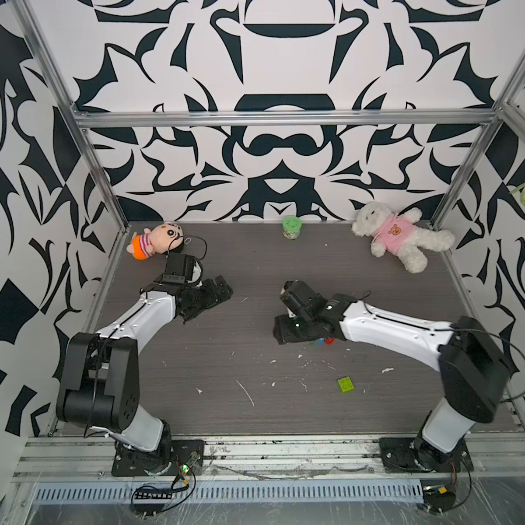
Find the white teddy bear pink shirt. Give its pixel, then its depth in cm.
(397, 234), 108.5 cm
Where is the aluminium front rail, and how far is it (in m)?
(506, 460), 0.751 m
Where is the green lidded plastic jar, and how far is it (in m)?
(292, 224), 1.155 m
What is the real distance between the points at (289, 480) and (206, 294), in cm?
45.6
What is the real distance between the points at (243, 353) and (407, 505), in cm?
49.5
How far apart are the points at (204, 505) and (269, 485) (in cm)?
14.0
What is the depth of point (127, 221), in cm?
125.7
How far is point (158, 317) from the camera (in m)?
0.597
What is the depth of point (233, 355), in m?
0.914
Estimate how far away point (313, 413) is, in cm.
82.1
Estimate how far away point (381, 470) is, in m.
0.742
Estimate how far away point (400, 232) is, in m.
1.084
